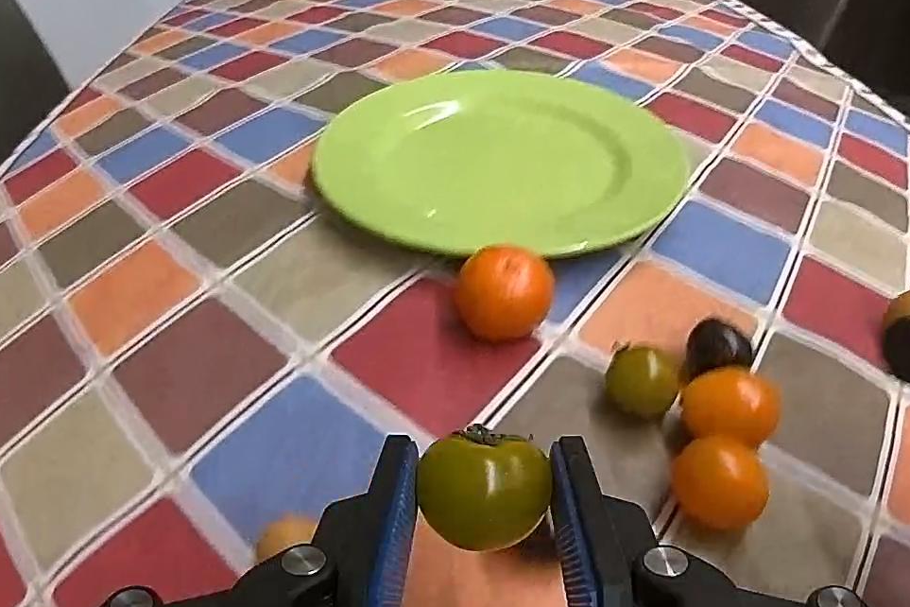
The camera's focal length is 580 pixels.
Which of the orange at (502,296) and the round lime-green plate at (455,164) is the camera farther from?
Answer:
The round lime-green plate
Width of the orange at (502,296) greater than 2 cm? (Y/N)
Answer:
Y
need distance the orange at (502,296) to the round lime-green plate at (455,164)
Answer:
14.7 cm
